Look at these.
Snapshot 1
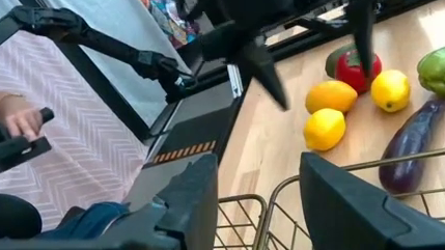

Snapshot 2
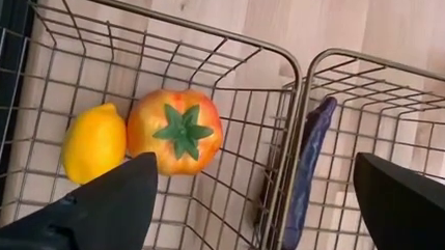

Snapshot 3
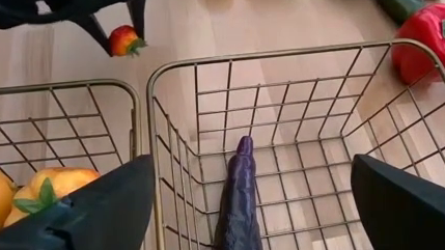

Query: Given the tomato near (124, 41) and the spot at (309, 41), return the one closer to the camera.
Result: Looks like the tomato near (124, 41).
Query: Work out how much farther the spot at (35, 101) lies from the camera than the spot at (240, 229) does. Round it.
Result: Close to 8 centimetres.
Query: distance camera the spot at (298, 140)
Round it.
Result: About 35 centimetres from the camera.
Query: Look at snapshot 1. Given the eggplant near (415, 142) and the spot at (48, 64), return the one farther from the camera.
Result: The spot at (48, 64) is deeper.
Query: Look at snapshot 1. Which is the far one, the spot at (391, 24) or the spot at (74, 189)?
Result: The spot at (74, 189) is further.
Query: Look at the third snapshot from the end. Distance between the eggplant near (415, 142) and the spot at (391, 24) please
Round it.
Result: It comes to 42 centimetres.
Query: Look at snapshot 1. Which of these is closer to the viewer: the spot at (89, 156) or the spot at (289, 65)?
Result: The spot at (289, 65) is in front.
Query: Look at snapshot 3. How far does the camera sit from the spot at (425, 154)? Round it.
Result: It's roughly 35 centimetres from the lens.
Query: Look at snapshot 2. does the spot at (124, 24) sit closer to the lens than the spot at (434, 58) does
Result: yes
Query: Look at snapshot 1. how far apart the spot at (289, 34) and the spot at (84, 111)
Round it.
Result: About 204 centimetres apart.
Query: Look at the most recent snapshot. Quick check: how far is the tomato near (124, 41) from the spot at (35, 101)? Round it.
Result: 12 centimetres
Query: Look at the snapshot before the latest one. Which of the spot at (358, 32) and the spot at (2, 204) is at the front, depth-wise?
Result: The spot at (2, 204) is in front.
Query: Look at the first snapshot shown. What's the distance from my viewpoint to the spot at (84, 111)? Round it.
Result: Roughly 253 centimetres from the viewpoint.
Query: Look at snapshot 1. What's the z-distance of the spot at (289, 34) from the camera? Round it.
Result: 91 centimetres, roughly.
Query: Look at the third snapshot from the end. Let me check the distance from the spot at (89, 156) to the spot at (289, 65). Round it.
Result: Straight line: 202 centimetres.
